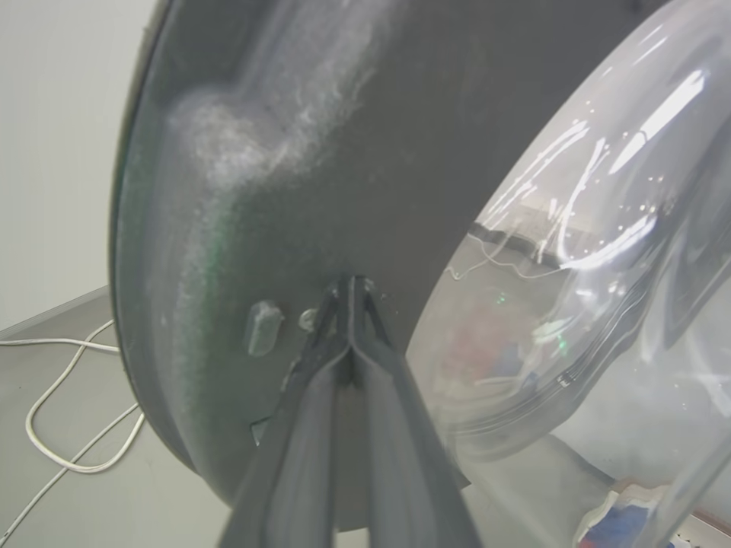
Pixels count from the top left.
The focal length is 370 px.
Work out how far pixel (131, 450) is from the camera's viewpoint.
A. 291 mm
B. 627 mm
B. 627 mm
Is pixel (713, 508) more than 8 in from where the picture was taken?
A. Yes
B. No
A. Yes
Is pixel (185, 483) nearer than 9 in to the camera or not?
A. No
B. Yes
A. No
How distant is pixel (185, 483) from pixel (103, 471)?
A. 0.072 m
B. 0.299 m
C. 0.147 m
C. 0.147 m
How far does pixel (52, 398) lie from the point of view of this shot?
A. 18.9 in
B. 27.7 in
B. 27.7 in
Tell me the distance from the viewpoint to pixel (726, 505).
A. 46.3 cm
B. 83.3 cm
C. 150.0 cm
A. 46.3 cm
